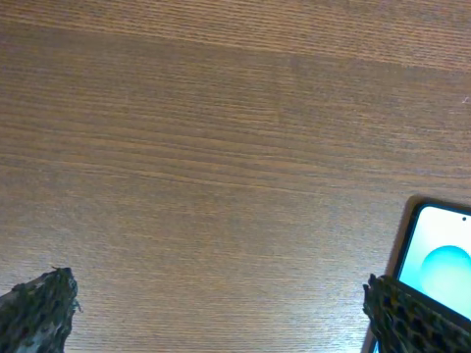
[request] Distance from the jaw tips to the phone along the approach axis in cm?
[reply] 13.4 cm
[request] How much do the fingers need to go left or right to get in line with the phone in cm?
[reply] Right 18.4 cm
